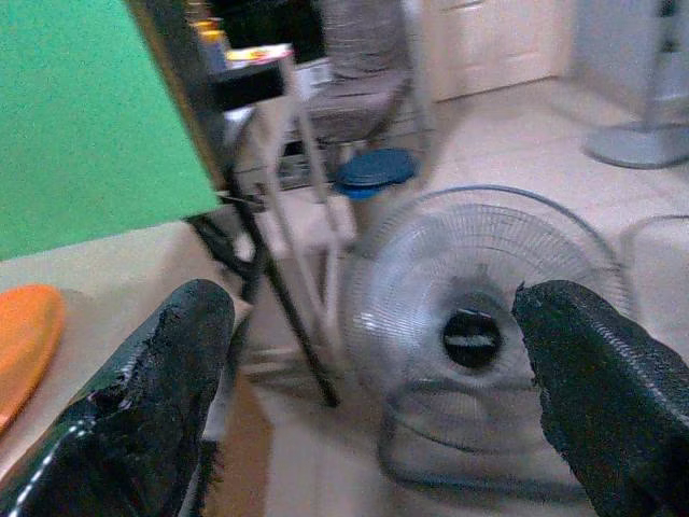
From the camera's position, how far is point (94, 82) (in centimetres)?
33.9

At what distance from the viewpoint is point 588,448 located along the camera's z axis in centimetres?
7.6

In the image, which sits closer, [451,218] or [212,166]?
[212,166]

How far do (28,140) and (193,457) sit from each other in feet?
1.324

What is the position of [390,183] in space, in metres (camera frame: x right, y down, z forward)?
(0.112, -0.176, 1.099)

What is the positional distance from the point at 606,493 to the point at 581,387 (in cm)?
1.7

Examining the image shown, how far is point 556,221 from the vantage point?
59.4 centimetres

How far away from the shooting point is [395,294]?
708mm

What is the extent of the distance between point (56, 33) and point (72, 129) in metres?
0.073

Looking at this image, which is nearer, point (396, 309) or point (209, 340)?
point (209, 340)

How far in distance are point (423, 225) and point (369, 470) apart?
498 mm

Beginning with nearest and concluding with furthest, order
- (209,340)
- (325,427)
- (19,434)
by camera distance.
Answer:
(209,340)
(19,434)
(325,427)

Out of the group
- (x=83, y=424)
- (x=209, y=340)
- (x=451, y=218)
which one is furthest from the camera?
(x=451, y=218)

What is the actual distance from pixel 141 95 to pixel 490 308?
509 millimetres

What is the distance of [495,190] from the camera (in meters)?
0.604

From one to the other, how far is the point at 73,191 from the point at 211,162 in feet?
0.413

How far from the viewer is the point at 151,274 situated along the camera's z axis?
35.7 cm

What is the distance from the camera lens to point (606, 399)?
7.0 centimetres

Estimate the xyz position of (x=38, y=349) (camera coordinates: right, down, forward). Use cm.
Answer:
(-20.9, 6.5, 29.6)

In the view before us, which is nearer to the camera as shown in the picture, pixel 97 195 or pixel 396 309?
pixel 97 195

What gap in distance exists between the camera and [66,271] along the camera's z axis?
0.397m

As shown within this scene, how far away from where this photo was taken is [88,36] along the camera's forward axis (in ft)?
1.054

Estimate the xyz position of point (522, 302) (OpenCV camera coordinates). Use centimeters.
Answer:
(3.9, 1.1, 9.7)
